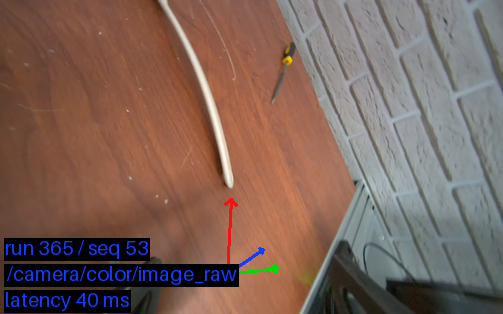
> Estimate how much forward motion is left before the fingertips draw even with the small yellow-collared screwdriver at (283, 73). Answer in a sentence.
The forward offset of the small yellow-collared screwdriver at (283, 73) from the gripper's fingertips along the gripper's pointing direction is 270mm.
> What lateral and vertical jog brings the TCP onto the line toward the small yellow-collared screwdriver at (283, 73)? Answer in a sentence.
To line the gripper up with the small yellow-collared screwdriver at (283, 73), it should move 61mm right and 77mm up.
